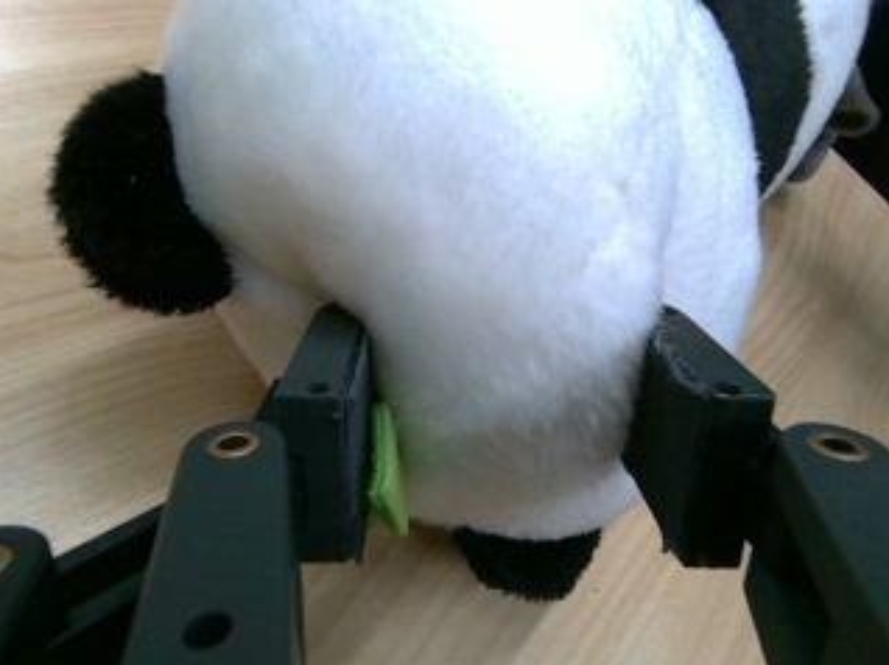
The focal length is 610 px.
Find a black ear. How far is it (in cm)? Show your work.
Position in the image: (152, 258)
Opposite edges: (62, 231), (180, 188)
Apparent size = sqrt((180 - 62)^2 + (231 - 188)^2) = 126 px
Actual size: about 2.1 cm
Distance = focal length * actual size / apparent size = 610 * 2.1 / 126 = 10.2 cm
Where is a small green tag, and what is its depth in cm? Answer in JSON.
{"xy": [387, 495], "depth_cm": 8.3}
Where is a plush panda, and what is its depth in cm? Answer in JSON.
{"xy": [479, 169], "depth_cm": 9.0}
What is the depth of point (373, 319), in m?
0.089
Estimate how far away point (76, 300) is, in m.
0.143
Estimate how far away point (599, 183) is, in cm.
9.3
